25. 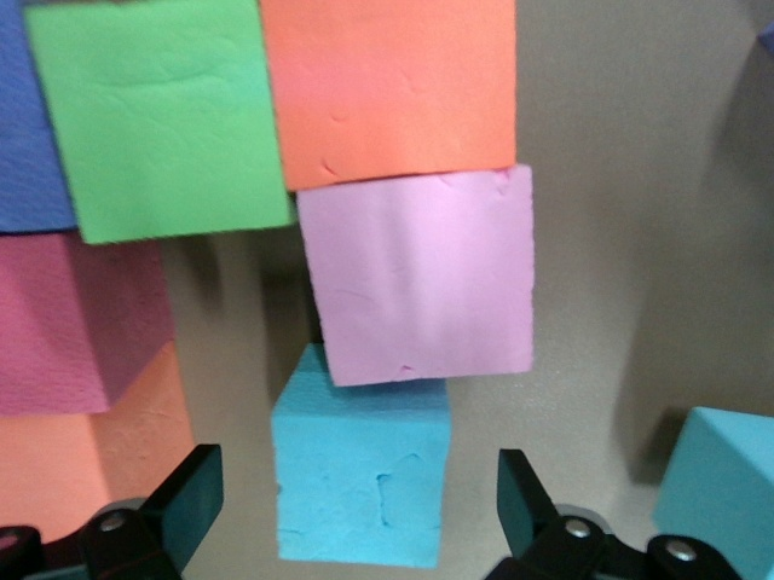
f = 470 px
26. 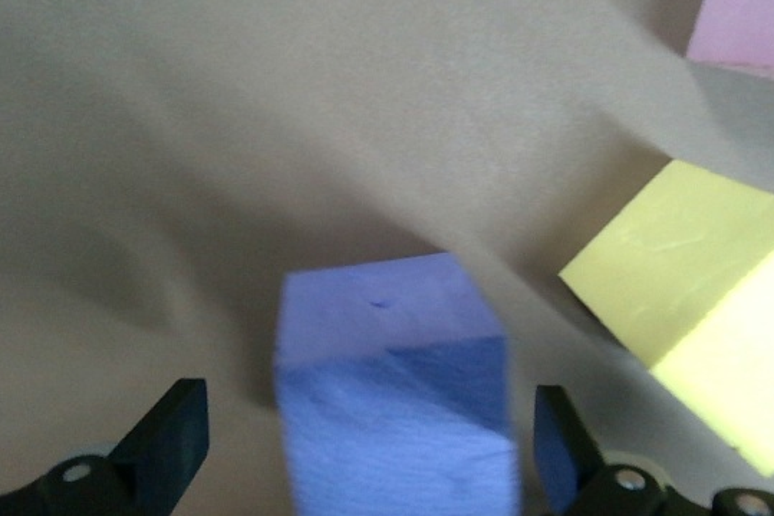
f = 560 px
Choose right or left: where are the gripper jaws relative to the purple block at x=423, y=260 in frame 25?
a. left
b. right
a
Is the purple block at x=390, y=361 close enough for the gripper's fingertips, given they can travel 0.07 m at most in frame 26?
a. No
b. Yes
b
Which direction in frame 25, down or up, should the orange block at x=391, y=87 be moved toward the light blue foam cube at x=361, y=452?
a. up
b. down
b
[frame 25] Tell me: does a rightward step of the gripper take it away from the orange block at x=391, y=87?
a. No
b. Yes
a
